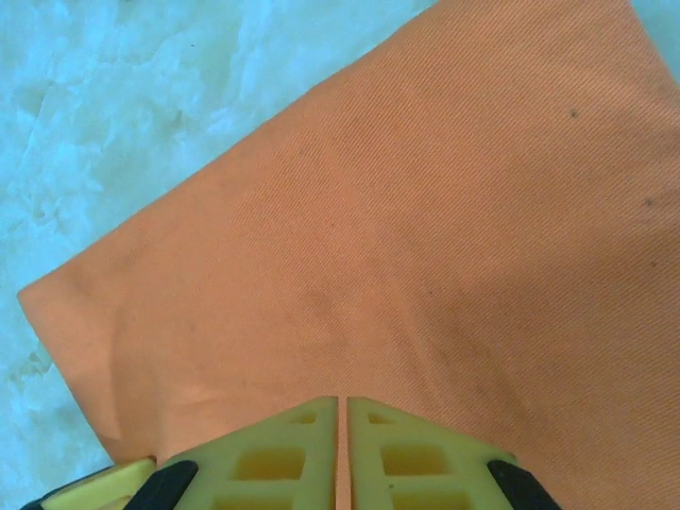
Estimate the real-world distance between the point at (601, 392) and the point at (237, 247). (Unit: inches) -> 6.7 in
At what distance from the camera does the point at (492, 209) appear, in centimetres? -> 16.8 cm
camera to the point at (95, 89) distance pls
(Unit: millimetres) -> 286 mm
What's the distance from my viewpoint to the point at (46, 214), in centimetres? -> 31.7 cm
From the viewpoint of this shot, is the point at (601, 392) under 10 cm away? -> no
